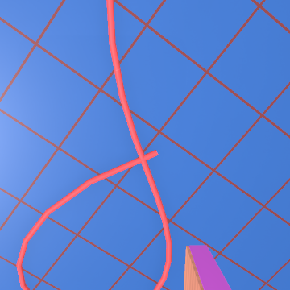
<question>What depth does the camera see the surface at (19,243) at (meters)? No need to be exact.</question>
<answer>~0.20 m</answer>
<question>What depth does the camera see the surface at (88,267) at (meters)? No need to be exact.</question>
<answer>~0.21 m</answer>
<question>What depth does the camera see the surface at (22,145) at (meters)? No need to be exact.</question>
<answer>~0.18 m</answer>
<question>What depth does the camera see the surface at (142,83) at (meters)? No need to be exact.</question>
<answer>~0.18 m</answer>
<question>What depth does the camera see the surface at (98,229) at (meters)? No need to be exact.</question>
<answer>~0.20 m</answer>
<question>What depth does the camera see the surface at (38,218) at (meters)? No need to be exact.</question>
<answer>~0.19 m</answer>
